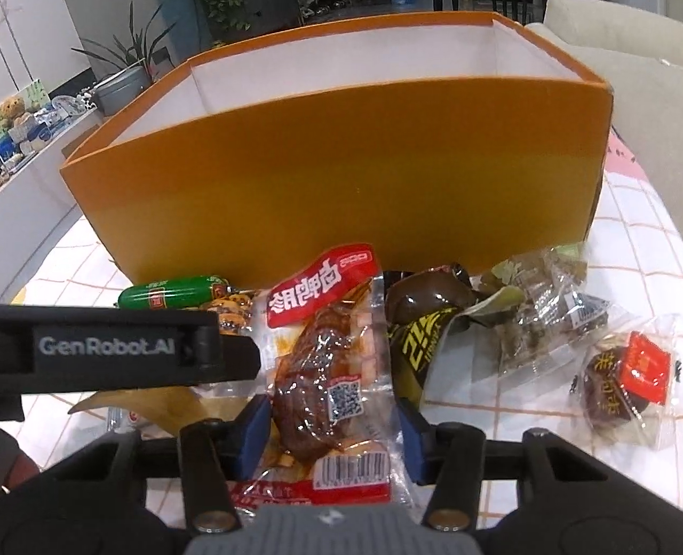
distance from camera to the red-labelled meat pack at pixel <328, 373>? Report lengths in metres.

0.136 m

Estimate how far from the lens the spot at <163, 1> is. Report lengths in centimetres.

202.4 cm

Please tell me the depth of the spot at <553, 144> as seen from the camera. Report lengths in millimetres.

158 mm

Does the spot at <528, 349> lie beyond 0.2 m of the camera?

no

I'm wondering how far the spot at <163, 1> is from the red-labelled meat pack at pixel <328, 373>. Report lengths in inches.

115.8 in

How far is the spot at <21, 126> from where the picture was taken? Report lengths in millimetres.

1208 mm

